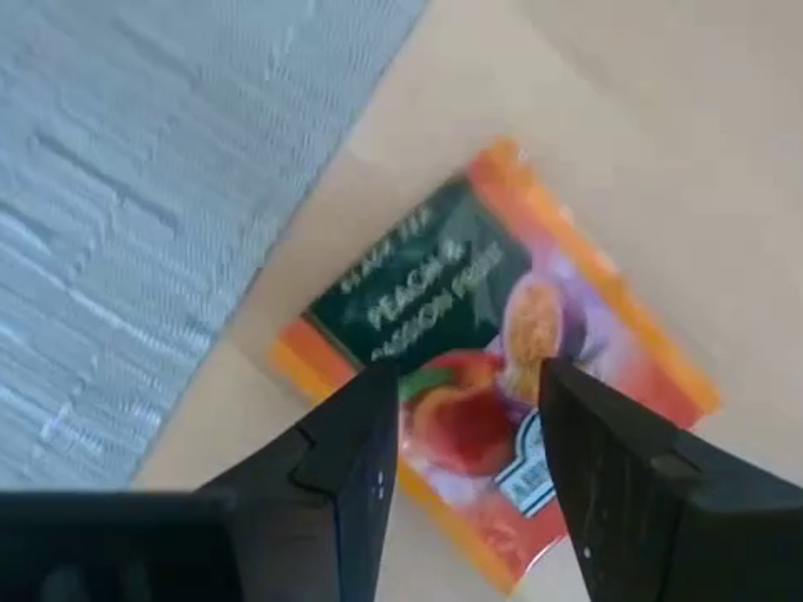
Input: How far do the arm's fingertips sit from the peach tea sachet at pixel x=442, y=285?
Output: Around 2.3 centimeters, I'd say.
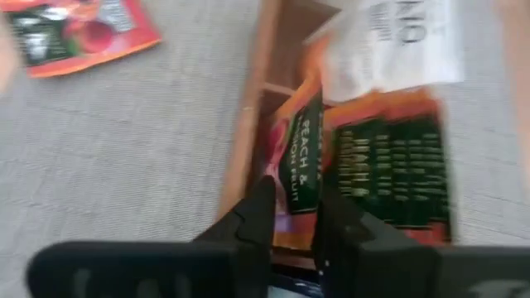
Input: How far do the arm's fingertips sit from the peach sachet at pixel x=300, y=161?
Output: Around 2.4 centimeters, I'd say.
